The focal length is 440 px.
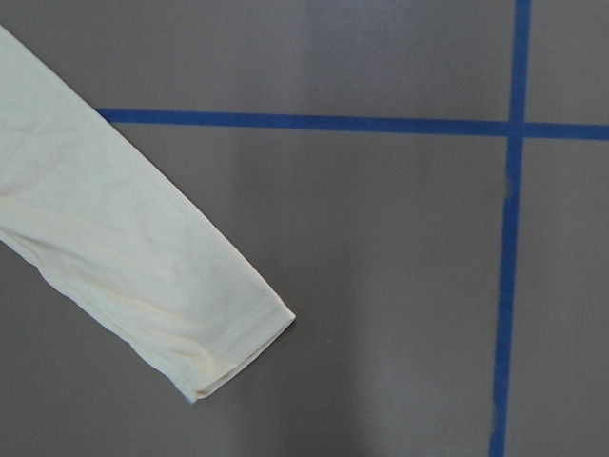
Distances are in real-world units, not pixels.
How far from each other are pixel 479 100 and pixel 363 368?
19.7 centimetres

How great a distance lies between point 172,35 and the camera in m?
0.316

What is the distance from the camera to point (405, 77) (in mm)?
297

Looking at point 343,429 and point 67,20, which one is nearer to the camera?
point 343,429

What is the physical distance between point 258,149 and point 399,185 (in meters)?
0.101

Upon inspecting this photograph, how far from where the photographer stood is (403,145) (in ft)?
0.977

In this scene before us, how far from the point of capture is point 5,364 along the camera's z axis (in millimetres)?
331

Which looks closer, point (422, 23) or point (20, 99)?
point (422, 23)

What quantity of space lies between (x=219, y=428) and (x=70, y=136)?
0.783 feet

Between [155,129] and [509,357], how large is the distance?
11.44 inches

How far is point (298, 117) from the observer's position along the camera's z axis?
0.306 meters

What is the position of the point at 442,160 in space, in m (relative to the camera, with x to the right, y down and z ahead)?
(0.091, -0.045, 0.295)

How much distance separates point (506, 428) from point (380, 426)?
0.083 m

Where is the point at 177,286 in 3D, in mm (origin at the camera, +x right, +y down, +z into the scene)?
(-91, 42, 314)

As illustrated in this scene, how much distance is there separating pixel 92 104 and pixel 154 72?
0.052 m

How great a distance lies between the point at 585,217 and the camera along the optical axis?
28.5 cm

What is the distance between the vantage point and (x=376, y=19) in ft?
0.983

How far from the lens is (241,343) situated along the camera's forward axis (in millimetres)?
307

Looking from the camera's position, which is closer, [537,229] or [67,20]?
[537,229]

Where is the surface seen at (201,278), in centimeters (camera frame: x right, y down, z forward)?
(-7.4, 3.6, 31.2)

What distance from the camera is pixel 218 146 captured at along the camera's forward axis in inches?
12.30
